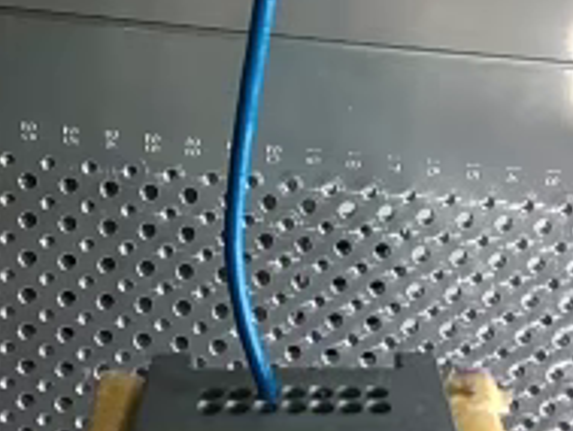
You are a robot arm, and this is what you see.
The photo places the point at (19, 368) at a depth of 47.9 centimetres.
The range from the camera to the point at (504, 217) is 46.4 centimetres.
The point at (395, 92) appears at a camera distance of 44.5 centimetres.
